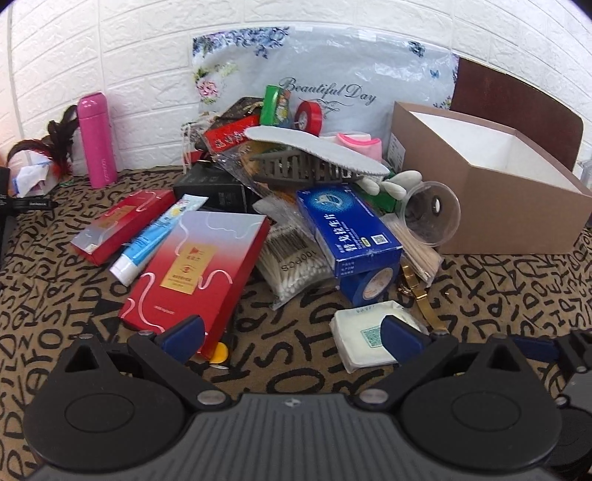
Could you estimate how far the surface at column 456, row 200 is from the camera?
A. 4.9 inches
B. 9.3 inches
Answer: B
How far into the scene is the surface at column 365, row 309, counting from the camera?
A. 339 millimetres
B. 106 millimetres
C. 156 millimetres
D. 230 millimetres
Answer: D
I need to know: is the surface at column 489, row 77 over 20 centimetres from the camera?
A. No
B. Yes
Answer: B
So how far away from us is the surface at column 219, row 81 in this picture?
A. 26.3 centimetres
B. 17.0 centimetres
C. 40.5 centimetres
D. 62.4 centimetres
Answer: C
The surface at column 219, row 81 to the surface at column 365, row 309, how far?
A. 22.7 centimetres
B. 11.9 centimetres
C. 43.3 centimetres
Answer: C
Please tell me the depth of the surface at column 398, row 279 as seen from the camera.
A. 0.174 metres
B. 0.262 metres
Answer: B
